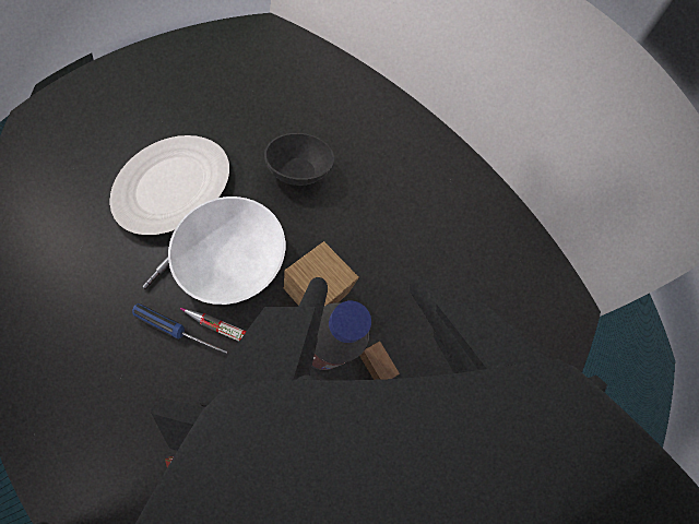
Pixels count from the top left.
Query: Find how much deeper the surface at (251, 231) is than the block @ (379, 362) in this image. Use cm. Use a full sentence.
Result: Taking the block @ (379, 362) as the reference, the surface at (251, 231) is farther away by 5.2 cm.
Query: Find how much deeper the surface at (111, 141) is than the bottle @ (345, 330) in this image. Use cm. Use a full sentence.
Result: Taking the bottle @ (345, 330) as the reference, the surface at (111, 141) is farther away by 17.9 cm.
Query: Find how much deeper the surface at (352, 190) is than the screwdriver @ (164, 323) in this image. Use cm. Use a full sentence.
Result: Taking the screwdriver @ (164, 323) as the reference, the surface at (352, 190) is farther away by 17.6 cm.
Query: Under 70 cm from the camera, the marker @ (216, 324)? Write 1 for yes and 0 for no.
Result: 1
Query: Please report the distance between the lens and the cube @ (322, 268). Use cm. Use a full sentence.
Result: The scene depth at the cube @ (322, 268) is 30.4 cm.
Query: Quick one: depth of the plug @ (157, 272), in cm? Use a full sentence.
Result: In camera coordinates, the plug @ (157, 272) has a depth of 30.0 cm.
Query: What depth would a depth sensor at the camera report for the bowl @ (226, 250), in cm? Use a full sentence.
Result: The distance between the camera and the bowl @ (226, 250) comes out to 34.2 cm.
Query: Find the depth of the surface at (391, 50). Use cm. Use a full sentence.
Result: The range from the camera to the surface at (391, 50) is 61.2 cm.
